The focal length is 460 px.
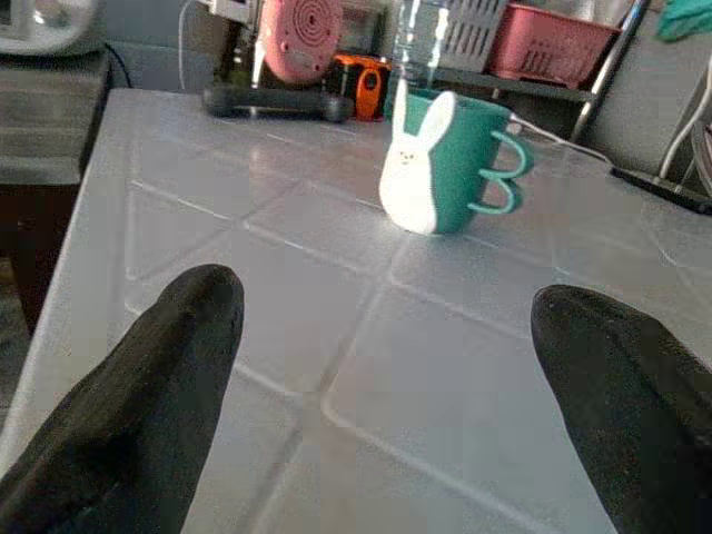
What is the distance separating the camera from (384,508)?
0.139 metres

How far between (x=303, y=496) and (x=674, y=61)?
3.321 ft

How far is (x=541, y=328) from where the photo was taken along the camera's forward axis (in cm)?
9.9

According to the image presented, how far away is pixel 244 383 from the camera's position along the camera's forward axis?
0.175 meters

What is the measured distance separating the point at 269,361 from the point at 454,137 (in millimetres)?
184

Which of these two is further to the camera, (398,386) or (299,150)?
(299,150)

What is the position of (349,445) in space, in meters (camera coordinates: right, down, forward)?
(-0.004, 0.063, 0.159)

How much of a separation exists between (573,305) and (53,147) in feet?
1.374

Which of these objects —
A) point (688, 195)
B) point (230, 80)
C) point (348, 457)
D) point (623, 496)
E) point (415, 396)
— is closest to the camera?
point (623, 496)

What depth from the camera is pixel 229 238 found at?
0.907ft

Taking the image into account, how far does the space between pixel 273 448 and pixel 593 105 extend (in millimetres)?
1027

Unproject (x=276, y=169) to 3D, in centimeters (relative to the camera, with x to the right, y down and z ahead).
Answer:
(-7.5, -8.7, 40.5)

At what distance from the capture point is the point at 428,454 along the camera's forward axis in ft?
0.532

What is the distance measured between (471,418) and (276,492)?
0.083 metres

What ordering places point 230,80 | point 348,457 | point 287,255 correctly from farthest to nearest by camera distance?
point 230,80 → point 287,255 → point 348,457

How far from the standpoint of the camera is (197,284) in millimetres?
87

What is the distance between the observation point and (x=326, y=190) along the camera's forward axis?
1.234ft

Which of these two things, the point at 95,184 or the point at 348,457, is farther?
the point at 95,184

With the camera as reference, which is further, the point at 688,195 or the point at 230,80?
the point at 230,80

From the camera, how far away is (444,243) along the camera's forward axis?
325 millimetres

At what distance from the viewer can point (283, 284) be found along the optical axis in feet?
0.795

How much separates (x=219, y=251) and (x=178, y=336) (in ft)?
0.649

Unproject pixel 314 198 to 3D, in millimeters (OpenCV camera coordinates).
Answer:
(-36, -53, 357)
